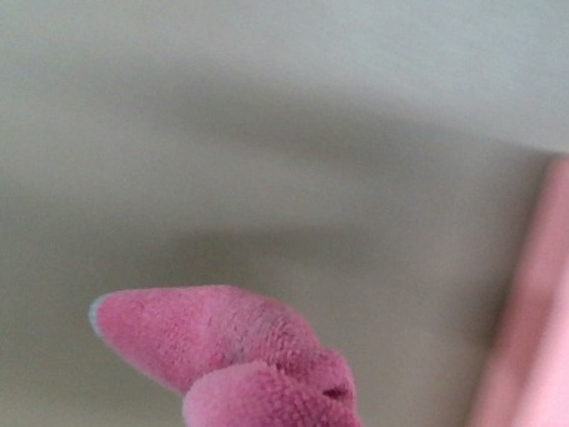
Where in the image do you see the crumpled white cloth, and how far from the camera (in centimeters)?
This photo doesn't show any crumpled white cloth.

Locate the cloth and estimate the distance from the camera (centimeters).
x=248, y=377, 13 centimetres

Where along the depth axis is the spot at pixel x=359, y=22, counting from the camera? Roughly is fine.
approximately 34 centimetres

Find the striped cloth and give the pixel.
This photo doesn't show any striped cloth.

